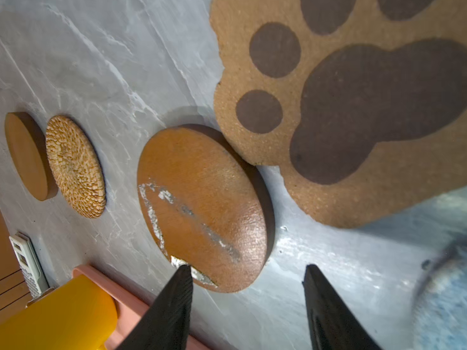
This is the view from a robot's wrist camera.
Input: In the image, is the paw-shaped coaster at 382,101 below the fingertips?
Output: no
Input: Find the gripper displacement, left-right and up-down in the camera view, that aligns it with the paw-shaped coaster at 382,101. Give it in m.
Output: right: 0.050, then up: 0.068
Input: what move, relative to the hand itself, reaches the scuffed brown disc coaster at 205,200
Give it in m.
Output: left: 0.027, then up: 0.005, then forward: 0.043
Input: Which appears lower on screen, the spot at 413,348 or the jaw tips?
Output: the spot at 413,348
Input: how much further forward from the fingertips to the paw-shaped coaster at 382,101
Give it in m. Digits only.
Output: 0.017
